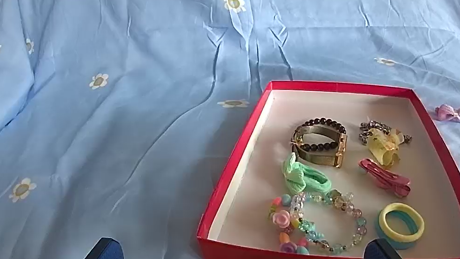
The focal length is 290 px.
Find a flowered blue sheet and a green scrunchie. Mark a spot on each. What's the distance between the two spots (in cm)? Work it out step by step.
Flowered blue sheet: pixel (77, 80), depth: about 55.4 cm
Green scrunchie: pixel (299, 177), depth: about 24.7 cm
Gap in the image plane: about 46.7 cm
Depth gap = 55.4 - 24.7 = 30.7 cm
Straight-line distance = sqrt(gap in the image plane^2 + depth gap^2) = sqrt(46.7^2 + 30.7^2) = 55.9 cm
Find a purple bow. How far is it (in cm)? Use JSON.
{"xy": [444, 113], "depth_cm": 31.0}
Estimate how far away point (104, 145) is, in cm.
35.8
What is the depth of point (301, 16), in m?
0.542
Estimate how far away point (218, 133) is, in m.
0.328
